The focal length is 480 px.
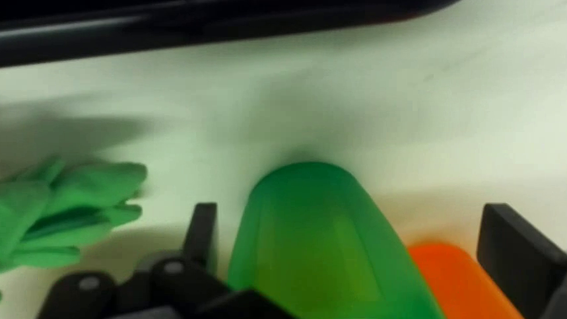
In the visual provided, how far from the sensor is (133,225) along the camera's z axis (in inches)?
8.19

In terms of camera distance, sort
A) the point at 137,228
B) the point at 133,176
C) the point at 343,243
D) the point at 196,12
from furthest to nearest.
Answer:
the point at 137,228, the point at 133,176, the point at 343,243, the point at 196,12

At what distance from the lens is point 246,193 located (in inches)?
7.94

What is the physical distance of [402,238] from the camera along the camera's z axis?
23.2 cm

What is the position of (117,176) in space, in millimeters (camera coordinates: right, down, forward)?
(-58, 6, 165)

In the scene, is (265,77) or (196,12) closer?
(196,12)

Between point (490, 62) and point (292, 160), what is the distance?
7.8 centimetres

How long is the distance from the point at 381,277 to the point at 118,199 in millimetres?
94

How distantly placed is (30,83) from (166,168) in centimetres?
5.8

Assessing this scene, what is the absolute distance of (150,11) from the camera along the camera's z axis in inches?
4.65

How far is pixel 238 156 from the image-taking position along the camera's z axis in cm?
18.9

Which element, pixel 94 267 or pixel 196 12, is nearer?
pixel 196 12

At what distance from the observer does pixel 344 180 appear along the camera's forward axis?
7.34 inches

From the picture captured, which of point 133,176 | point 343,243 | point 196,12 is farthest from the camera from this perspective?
point 133,176

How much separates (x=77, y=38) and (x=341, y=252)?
93mm

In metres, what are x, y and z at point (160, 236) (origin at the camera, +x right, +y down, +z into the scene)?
(-0.055, 0.035, 0.215)

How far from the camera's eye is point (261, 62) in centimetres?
16.3

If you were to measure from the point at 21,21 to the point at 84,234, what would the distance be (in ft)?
0.261

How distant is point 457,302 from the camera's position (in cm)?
20.3

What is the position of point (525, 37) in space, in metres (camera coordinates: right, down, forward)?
(0.080, -0.041, 0.168)

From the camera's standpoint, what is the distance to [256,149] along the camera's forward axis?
0.187m

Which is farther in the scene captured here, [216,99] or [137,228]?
[137,228]

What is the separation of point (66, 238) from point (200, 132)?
2.37 inches
